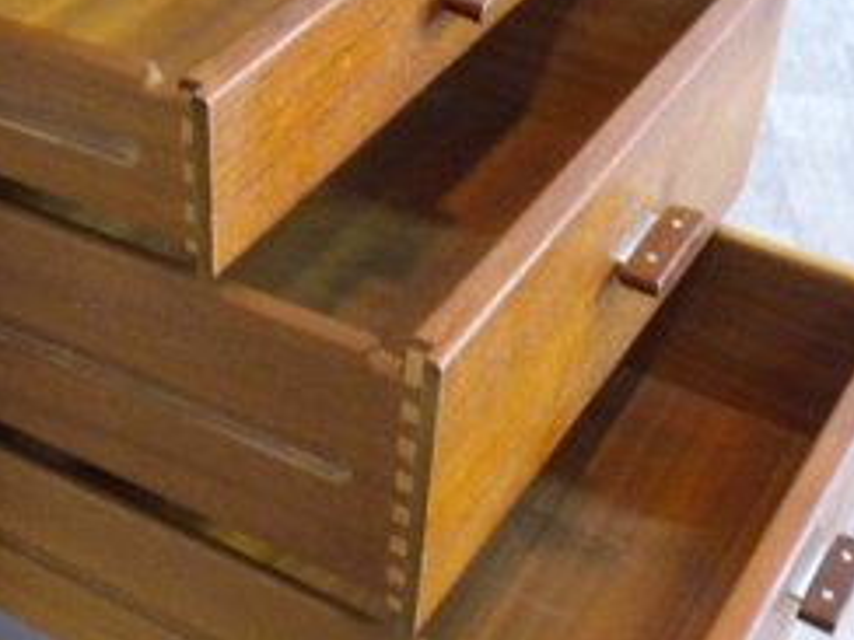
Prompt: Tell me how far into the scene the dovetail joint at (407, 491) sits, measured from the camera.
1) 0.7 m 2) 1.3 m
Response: 2)

